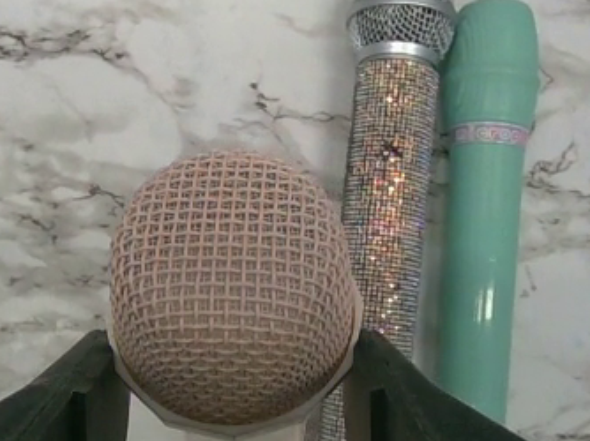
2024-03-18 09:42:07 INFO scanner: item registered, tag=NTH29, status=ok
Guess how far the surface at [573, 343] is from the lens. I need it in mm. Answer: 355
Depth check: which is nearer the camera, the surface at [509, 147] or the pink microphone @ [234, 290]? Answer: pink microphone @ [234, 290]
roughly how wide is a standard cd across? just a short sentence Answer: a standard cd is about 12 cm across.
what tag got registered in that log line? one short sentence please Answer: the registered tag was NTH29.
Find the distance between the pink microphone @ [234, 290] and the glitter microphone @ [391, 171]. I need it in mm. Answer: 203
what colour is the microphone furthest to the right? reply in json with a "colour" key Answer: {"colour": "teal"}
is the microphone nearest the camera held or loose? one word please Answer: held
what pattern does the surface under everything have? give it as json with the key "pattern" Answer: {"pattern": "marble"}
